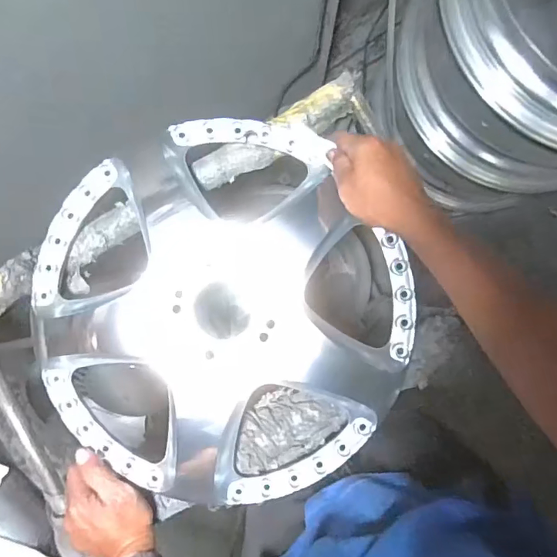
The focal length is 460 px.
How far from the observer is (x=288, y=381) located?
0.522 meters

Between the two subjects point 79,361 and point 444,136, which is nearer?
point 79,361

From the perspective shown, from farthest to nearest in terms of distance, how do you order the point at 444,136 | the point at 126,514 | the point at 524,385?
1. the point at 444,136
2. the point at 126,514
3. the point at 524,385

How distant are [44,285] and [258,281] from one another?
0.244 m

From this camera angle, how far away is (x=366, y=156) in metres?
0.436

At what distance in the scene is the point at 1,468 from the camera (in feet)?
1.659

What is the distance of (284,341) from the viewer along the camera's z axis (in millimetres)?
524

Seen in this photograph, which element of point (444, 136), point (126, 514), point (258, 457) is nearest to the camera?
point (126, 514)

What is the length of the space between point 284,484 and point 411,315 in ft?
0.789

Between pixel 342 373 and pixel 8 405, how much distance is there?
39.7cm

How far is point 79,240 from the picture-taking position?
54.0cm

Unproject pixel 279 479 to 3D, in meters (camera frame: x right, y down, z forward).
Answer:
(0.001, 0.229, 0.521)

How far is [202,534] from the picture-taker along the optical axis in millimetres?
1115

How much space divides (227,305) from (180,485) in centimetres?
22.1

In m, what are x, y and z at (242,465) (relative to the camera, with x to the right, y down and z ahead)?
(-0.042, 0.217, 0.529)

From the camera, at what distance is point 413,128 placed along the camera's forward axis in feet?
2.878

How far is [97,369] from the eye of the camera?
35.70 inches

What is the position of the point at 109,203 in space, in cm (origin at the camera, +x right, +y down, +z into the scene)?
(-20.0, -8.9, 54.0)

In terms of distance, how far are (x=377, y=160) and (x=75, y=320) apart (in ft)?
1.272

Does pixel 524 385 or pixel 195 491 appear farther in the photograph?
pixel 195 491

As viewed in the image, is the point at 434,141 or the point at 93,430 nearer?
the point at 93,430

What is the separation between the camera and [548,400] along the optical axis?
0.357 m

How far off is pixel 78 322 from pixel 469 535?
1.495ft
